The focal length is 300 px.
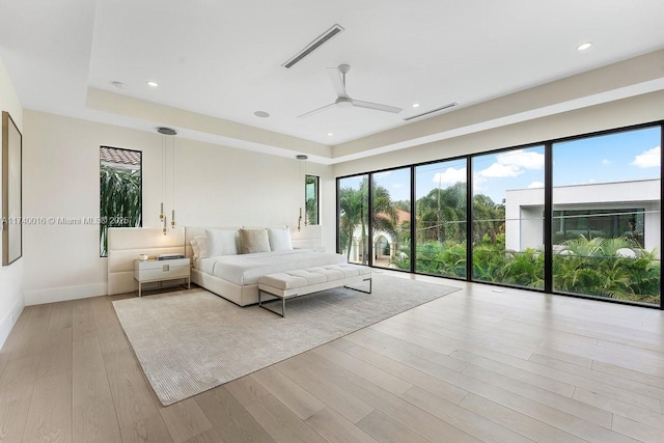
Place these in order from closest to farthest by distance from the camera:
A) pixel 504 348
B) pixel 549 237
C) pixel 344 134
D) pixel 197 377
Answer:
pixel 197 377, pixel 504 348, pixel 549 237, pixel 344 134

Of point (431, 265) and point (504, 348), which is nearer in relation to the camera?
point (504, 348)

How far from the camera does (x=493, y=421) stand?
1.78 metres

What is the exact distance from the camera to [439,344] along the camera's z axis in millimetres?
2848

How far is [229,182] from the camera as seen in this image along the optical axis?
6.20 m

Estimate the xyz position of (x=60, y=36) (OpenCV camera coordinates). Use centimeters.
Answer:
(-232, -158, 254)

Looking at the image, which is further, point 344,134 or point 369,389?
point 344,134

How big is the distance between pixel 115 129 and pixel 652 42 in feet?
23.0

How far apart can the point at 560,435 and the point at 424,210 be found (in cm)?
505

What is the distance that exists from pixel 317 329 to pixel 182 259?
2.94 meters

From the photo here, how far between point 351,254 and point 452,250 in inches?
113

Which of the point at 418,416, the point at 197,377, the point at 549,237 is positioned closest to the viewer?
the point at 418,416

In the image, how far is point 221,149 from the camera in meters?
6.06

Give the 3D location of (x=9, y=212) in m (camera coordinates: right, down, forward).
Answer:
(-3.35, -0.10, 3.10)

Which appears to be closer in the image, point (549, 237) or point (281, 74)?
point (281, 74)

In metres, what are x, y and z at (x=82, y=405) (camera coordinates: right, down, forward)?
(-1.60, 1.18, 1.91)

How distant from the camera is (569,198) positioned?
4.62 metres

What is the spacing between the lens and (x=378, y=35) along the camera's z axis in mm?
2912

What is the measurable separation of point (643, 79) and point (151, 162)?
6.86 metres

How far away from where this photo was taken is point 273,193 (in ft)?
22.9

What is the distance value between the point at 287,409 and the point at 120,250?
4.28m

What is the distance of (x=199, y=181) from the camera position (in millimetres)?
5754

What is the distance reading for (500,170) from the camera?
5.35 metres
